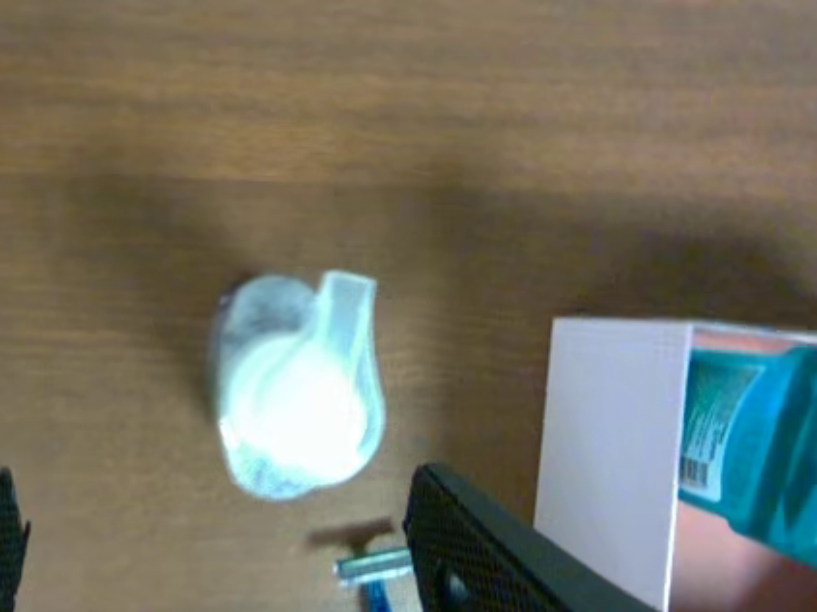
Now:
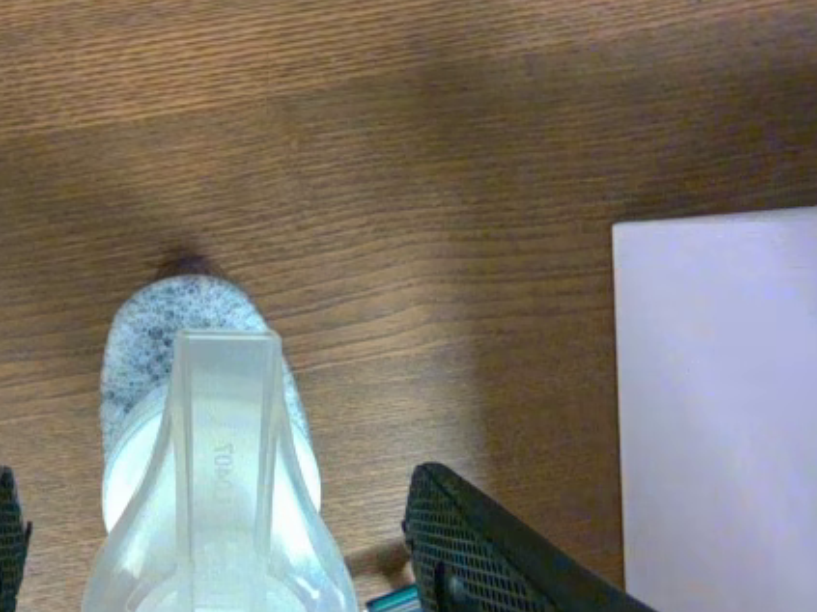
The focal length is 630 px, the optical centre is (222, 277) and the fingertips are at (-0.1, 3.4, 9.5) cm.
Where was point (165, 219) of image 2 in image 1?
[241, 252]
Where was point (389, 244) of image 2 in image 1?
[394, 303]
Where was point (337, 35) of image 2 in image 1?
[382, 152]
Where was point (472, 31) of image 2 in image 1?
[475, 168]
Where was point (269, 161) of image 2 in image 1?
[321, 227]
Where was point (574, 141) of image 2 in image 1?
[536, 257]
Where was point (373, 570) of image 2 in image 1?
[343, 541]
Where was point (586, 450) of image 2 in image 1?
[512, 481]
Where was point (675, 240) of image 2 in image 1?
[592, 331]
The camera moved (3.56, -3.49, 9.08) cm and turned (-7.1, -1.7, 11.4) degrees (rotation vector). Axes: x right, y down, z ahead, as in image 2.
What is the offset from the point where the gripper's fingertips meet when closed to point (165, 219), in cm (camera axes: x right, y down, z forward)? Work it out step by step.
Same point in image 1: (241, 252)
Lens distortion: small
With the camera's turn undone = (241, 252) rotated by (7.1, 1.7, -11.4) degrees = (247, 168)
Disparity in x = 247 - 165 = 82 px
Pixels from centre = 247 - 222 = 25 px
Depth = (focal length * move right - pixels from centre * move ahead) / disparity = (630 * 3.56 - 25 * 9.08) / 82 = (2242.8 - 227) / 82 = 2015.8 / 82 = 24.6 cm
Right of the camera = (x - centre x) * depth / focal length = (165 - 222) * 24.6 / 630 = -2.2 cm
Down from the camera = (y - centre y) * depth / focal length = (219 - 277) * 24.6 / 630 = -2.3 cm
From the fingertips = (right, down, depth) - fingertips = (-2.2, -2.3, 24.6) - (-0.1, 3.4, 9.5) = (-2.1, -5.7, 15.1) cm
Between the fingers? no
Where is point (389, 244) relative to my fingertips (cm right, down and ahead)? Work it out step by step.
Same point in image 1: (394, 303)
Lens distortion: small
With the camera's turn undone = (394, 303) rotated by (7.1, 1.7, -11.4) degrees = (409, 188)
Disparity in y = 188 - 244 = -56 px
Pixels from centre = 188 - 277 = -89 px
Depth = (focal length * move down - pixels from centre * move ahead) / disparity = (630 * (-3.49) - (-89) * 9.08) / (-56) = (-2198.7 - (-808.12)) / (-56) = -1390.58 / (-56) = 24.8 cm
Right of the camera = (x - centre x) * depth / focal length = (389 - 222) * 24.8 / 630 = 6.6 cm
Down from the camera = (y - centre y) * depth / focal length = (244 - 277) * 24.8 / 630 = -1.3 cm
From the fingertips = (right, down, depth) - fingertips = (6.6, -1.3, 24.8) - (-0.1, 3.4, 9.5) = (6.7, -4.7, 15.3) cm
Between the fingers? no
